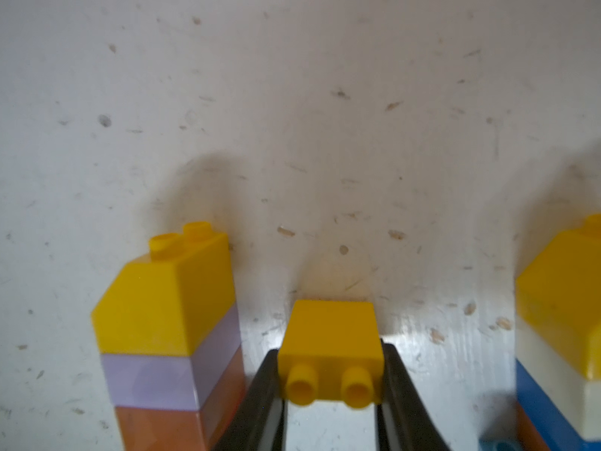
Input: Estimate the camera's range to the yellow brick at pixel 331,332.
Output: 3.3 in
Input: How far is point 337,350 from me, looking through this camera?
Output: 3.0 in
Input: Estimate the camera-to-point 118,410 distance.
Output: 3.6 in
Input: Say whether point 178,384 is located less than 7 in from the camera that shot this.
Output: yes
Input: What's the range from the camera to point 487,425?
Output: 4.2 in
